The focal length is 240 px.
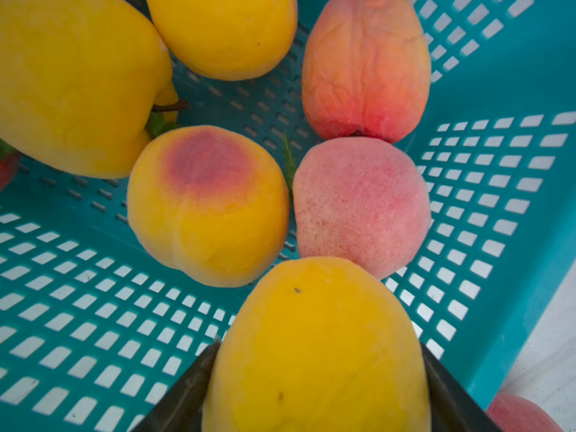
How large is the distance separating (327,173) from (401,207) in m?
0.034

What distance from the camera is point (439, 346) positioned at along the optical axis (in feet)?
0.347

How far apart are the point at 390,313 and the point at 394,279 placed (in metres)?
0.083

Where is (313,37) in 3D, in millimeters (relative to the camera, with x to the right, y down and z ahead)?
(13, -80, 116)

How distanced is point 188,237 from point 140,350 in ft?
0.220

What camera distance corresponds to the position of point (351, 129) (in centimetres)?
12.0

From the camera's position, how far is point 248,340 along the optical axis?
0.067 m

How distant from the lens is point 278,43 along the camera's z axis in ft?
0.395

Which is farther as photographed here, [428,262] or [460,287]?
[428,262]

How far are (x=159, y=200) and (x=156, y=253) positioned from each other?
0.087 feet

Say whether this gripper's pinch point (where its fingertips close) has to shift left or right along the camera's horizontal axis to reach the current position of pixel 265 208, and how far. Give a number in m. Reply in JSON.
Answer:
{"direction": "left", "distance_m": 0.020}

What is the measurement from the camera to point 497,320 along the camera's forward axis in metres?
0.091

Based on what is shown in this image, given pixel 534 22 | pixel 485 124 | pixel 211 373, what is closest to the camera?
pixel 211 373

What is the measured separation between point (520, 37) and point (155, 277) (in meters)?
0.241

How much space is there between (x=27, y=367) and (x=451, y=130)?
0.243 m

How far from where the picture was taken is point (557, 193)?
90 millimetres

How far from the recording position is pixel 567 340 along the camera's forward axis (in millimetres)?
216

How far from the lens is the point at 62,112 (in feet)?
0.320

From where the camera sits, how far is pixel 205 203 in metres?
0.104

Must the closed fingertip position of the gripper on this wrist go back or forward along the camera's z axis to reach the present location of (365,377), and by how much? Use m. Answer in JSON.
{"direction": "back", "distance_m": 0.037}

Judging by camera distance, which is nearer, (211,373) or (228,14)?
(211,373)

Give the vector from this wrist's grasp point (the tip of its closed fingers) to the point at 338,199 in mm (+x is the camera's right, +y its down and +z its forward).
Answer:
(12, -58, 8)

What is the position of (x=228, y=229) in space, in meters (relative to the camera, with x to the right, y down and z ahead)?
(-0.024, 0.005, 0.106)

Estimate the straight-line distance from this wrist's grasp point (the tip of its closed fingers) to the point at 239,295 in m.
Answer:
0.103

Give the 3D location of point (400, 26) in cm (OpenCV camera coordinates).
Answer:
(4.8, -7.6, 9.9)

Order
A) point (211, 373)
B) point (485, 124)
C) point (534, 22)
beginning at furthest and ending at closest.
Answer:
point (485, 124), point (534, 22), point (211, 373)

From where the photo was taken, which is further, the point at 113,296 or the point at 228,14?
the point at 113,296
